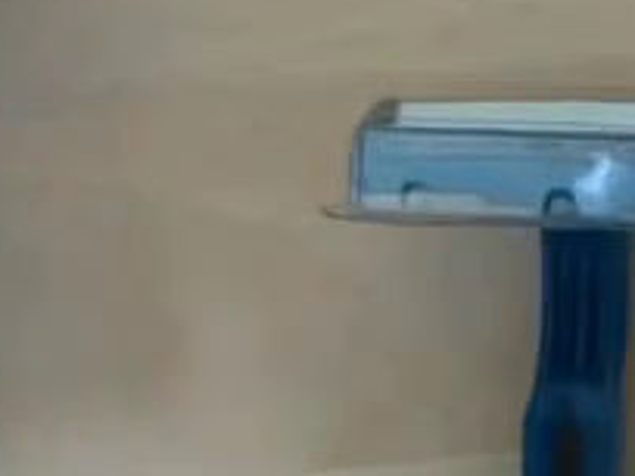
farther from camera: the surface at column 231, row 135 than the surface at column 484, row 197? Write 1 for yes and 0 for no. 1
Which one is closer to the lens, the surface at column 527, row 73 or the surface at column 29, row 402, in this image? surface at column 527, row 73
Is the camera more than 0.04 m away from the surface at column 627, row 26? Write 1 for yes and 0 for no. 1
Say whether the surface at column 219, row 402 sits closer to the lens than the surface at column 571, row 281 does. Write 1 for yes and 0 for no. 0
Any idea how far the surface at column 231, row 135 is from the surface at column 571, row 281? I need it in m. 0.04
